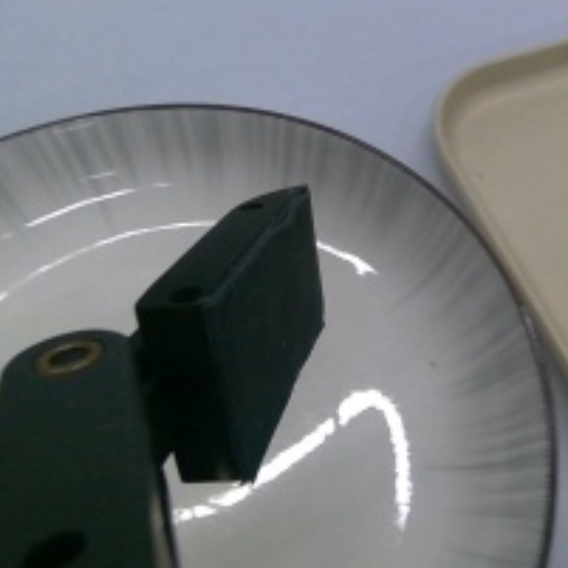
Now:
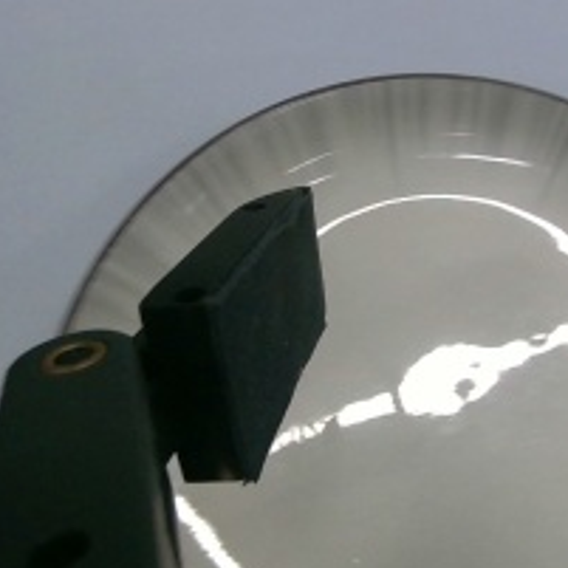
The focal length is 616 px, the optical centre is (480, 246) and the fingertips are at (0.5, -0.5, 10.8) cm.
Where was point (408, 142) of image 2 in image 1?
[114, 178]
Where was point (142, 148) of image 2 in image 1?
out of view
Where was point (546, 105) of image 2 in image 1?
[256, 125]
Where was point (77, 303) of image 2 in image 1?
out of view
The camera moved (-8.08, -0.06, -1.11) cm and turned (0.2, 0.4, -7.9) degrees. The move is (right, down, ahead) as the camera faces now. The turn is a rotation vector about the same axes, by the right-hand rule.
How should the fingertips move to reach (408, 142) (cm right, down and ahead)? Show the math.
Same point in image 1: (114, 178)
Lens distortion: small
Corrected for the turn = (114, 178) rotated by (-0.2, -0.4, 7.9) degrees = (121, 130)
Parallax in x = 121 - 408 = -287 px
Pixels from centre = 121 - 480 = -359 px
Depth = (focal length · move right - pixels from centre · move ahead) / parallax = (616 · (-8.08) - (-359) · (-1.11)) / (-287) = (-4977.28 - 398.49) / (-287) = -5375.77 / (-287) = 18.7 cm
Right of the camera = (x - centre x) · depth / focal length = (408 - 480) · 18.7 / 616 = -2.2 cm
Down from the camera = (y - centre y) · depth / focal length = (142 - 246) · 18.7 / 616 = -3.2 cm
From the fingertips = (right, down, depth) - fingertips = (-2.2, -3.2, 18.7) - (0.5, -0.5, 10.8) = (-2.7, -2.7, 7.9) cm
If I closed now, would that point be between the fingertips? no
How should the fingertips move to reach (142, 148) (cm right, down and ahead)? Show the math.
Same point in image 1: out of view, so can't triangulate
Depth ≈ 18.9 cm
Right of the camera = (x - centre x) · depth / focal length = (142 - 480) · 18.9 / 616 = -10.4 cm
Down from the camera = (y - centre y) · depth / focal length = (148 - 246) · 18.9 / 616 = -3.0 cm
From the fingertips = (right, down, depth) - fingertips = (-10.4, -3.0, 18.9) - (0.5, -0.5, 10.8) = (-10.9, -2.5, 8.1) cm
If I closed now, would that point be between the fingertips? no
